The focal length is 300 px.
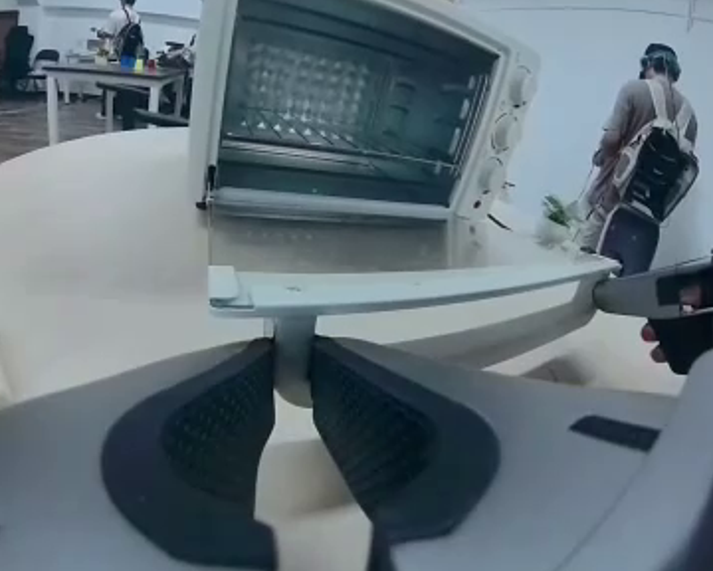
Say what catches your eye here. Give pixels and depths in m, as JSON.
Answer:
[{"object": "bar", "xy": [294, 357], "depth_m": 0.115}]

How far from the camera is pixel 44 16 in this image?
4.631ft

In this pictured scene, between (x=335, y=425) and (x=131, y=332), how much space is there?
0.458 feet

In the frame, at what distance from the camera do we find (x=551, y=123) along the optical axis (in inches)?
82.27

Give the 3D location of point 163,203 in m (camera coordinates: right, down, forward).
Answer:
(-0.212, -0.082, 0.276)

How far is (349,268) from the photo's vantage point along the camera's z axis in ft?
0.955

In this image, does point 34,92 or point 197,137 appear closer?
point 197,137

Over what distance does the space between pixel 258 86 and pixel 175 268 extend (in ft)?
1.190

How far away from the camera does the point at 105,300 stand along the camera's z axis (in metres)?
0.165

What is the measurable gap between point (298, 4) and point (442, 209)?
0.316 m

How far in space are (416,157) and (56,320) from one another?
0.483 metres

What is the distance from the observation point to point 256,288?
108 millimetres

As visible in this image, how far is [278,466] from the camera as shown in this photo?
0.472 ft

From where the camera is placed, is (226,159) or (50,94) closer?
(226,159)

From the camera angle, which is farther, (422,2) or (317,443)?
(422,2)

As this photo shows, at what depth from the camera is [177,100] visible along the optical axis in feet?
7.193

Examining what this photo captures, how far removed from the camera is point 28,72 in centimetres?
172.6

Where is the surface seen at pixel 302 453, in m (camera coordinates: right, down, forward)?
(-0.024, 0.088, 0.153)
